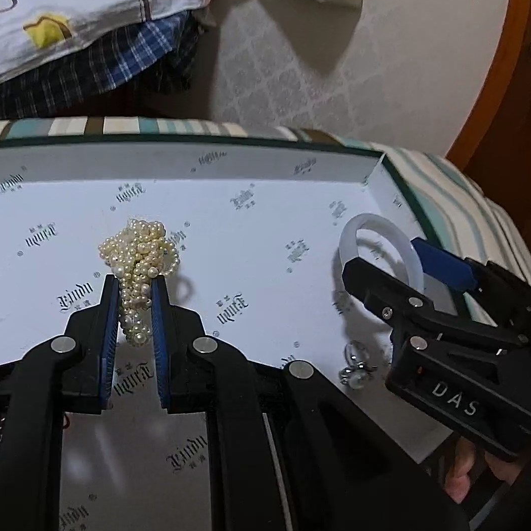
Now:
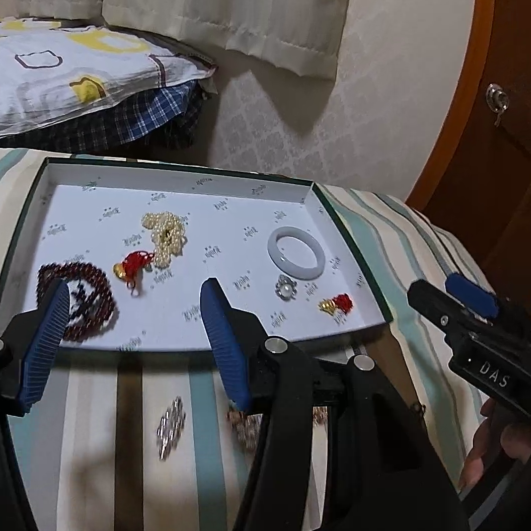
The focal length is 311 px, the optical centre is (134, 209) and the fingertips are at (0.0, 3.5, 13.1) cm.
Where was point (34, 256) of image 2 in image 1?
out of view
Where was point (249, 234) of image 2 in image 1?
[296, 257]
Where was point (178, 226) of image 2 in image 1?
[161, 251]
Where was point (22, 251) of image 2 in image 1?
out of view
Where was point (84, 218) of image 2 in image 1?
out of view
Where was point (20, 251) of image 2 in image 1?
out of view
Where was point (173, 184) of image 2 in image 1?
[157, 166]
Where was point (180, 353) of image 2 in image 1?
out of view
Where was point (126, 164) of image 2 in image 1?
[75, 139]
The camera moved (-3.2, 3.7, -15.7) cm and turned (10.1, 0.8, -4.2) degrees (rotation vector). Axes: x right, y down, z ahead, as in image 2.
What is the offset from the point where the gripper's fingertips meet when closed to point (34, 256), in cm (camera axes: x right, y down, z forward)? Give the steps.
In image 1: out of view, so can't triangulate
Depth by eye ≈ 26.3 cm
Right of the camera ≈ -8.9 cm
Down from the camera ≈ 4.2 cm
Offset = (right, down, depth) - fingertips = (-8.9, 4.2, 26.3) - (0.0, 3.5, 13.1) = (-8.9, 0.7, 13.2) cm
Between the fingers? no
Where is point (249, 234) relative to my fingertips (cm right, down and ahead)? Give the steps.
In image 1: (296, 257)
Lens distortion: large, but it mostly cancels out here
With the camera's turn undone = (296, 257) rotated by (-10.1, -0.8, 4.2) degrees = (292, 327)
Disparity in y = 327 - 234 = 93 px
Pixels from centre = 327 - 209 = 118 px
Depth = (focal length × move down - pixels from centre × move ahead) / disparity = (311 × 3.7 - 118 × (-15.7)) / 93 = (1150.7 - (-1852.6)) / 93 = 3003.3 / 93 = 32.3 cm
Right of the camera ≈ 12.6 cm
Down from the camera ≈ 2.8 cm
Offset = (right, down, depth) - fingertips = (12.6, 2.8, 32.3) - (0.0, 3.5, 13.1) = (12.6, -0.7, 19.2) cm
Between the fingers? no
